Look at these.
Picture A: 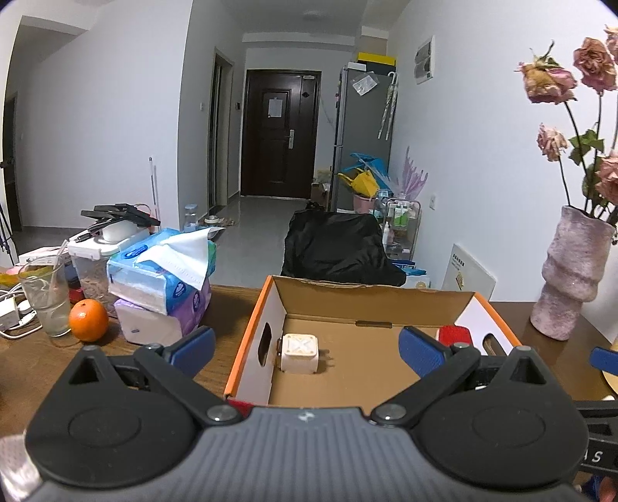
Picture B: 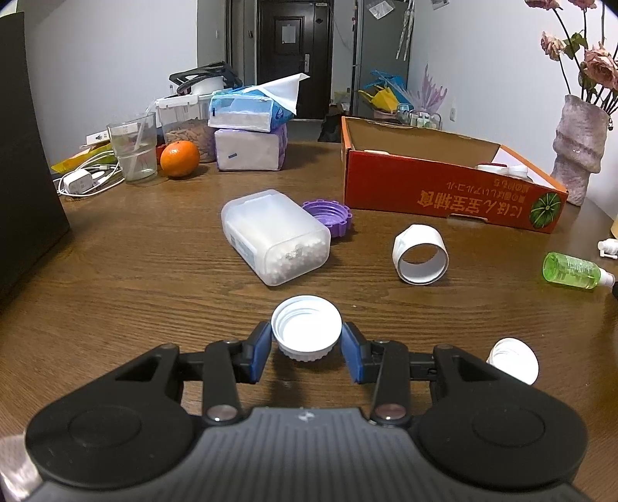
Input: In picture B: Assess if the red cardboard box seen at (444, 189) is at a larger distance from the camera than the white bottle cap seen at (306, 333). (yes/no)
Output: yes
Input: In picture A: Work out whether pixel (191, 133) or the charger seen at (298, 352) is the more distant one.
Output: pixel (191, 133)
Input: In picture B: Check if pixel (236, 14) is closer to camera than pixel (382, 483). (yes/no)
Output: no
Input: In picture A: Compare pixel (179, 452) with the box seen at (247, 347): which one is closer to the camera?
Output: pixel (179, 452)
